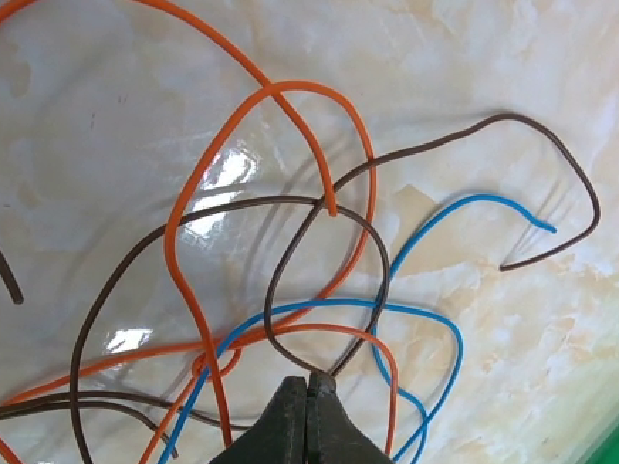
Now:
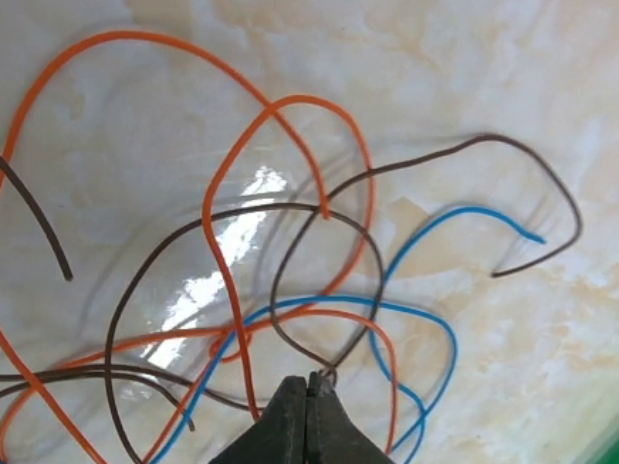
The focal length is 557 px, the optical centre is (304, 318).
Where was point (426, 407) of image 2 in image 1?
[428, 412]
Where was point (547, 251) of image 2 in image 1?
[561, 242]
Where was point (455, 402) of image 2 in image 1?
[457, 404]
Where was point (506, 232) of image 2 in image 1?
[516, 220]
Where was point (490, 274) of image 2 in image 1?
[499, 267]
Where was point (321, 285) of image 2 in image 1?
[318, 288]
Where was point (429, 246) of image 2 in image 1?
[436, 239]
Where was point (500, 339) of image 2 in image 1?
[505, 336]
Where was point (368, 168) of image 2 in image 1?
[369, 154]
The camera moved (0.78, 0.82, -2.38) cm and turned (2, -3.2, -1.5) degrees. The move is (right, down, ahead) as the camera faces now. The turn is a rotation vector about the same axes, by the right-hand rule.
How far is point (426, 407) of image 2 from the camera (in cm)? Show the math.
In image 1: (428, 412)
Lens distortion: small
Without the rotation = (428, 412) rotated by (-2, 3.2, 1.5) degrees = (459, 437)
Disparity in x = 459 − 426 = 33 px
Pixels from centre = 459 − 304 = 155 px
Depth = (focal length × move right − pixels from centre × move ahead) / disparity = (557 × 0.78 − 155 × (-2.38)) / 33 = (434.46 − (-368.9)) / 33 = 803.36 / 33 = 24.3 cm
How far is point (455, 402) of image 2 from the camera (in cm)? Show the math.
In image 1: (457, 404)
Lens distortion: small
Without the rotation = (457, 404) rotated by (-2, 3.2, 1.5) degrees = (489, 430)
Disparity in x = 489 − 455 = 34 px
Pixels from centre = 489 − 304 = 185 px
Depth = (focal length × move right − pixels from centre × move ahead) / disparity = (557 × 0.78 − 185 × (-2.38)) / 34 = (434.46 − (-440.3)) / 34 = 874.76 / 34 = 25.7 cm
